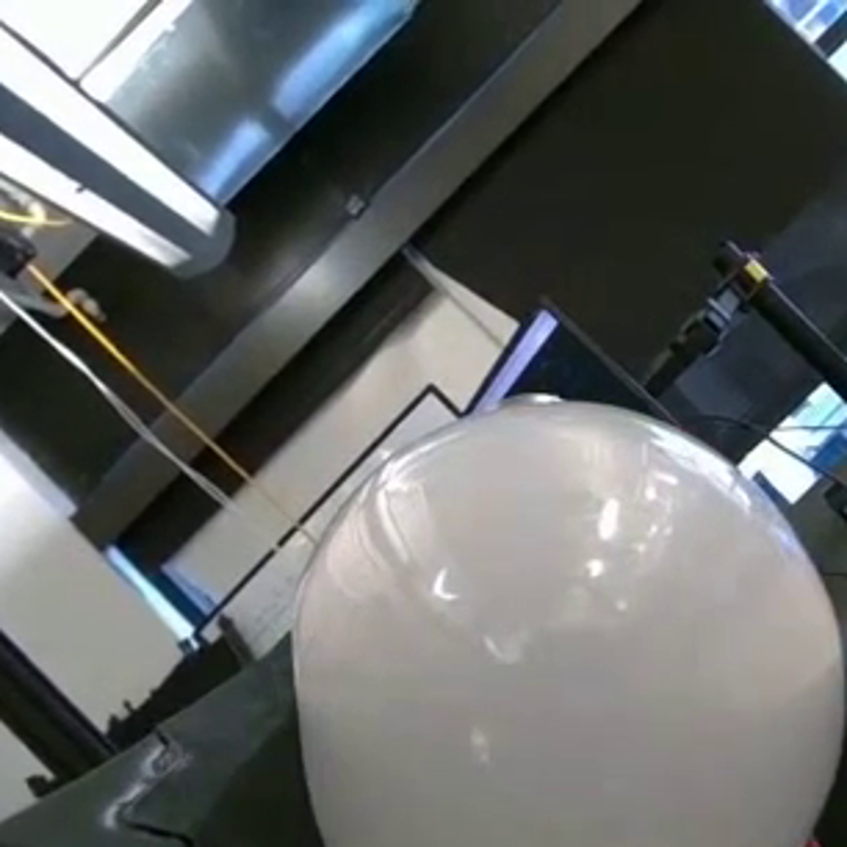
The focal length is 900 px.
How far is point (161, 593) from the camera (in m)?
3.40
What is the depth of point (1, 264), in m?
2.66
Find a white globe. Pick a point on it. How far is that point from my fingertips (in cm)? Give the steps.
Where the fingertips would meet: at (573, 652), depth ≈ 10.9 cm
White globe: at (566, 638), depth ≈ 7.7 cm
Forward = object depth − fingertip depth = 7.7 − 10.9 = -3.2 cm
Right of the fingertips ≈ -0.4 cm
Down from the fingertips ≈ -0.7 cm
Straight-line distance = √(forward² + right² + down²) = √((-3.2)² + (-0.4)² + (-0.7)²) = 3.3 cm
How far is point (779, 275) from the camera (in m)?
3.27
